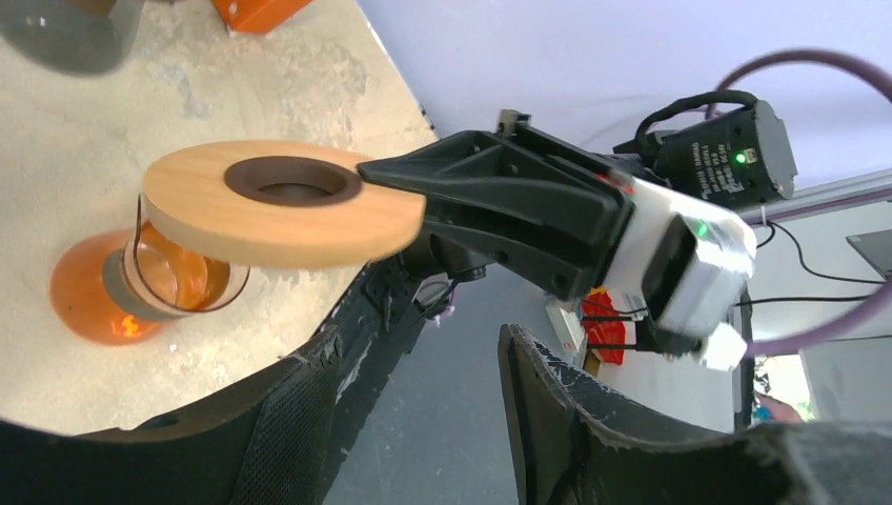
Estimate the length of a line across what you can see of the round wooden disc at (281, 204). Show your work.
Physical span ≈ 10.6 cm
Opposite edges: (146, 201), (423, 208)
Span in pixels = √((423 − 146)² + (208 − 201)²) = 277 px
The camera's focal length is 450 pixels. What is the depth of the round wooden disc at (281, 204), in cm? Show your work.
Distance = focal length × physical span ÷ span in pixels = 450 × 10.6 ÷ 277 = 17.2 cm
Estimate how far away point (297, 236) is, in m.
0.16
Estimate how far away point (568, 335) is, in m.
0.96
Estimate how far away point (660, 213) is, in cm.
20.4
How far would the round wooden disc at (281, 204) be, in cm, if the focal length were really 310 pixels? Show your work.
Distance = focal length × physical span ÷ span in pixels = 310 × 10.6 ÷ 277 = 11.9 cm
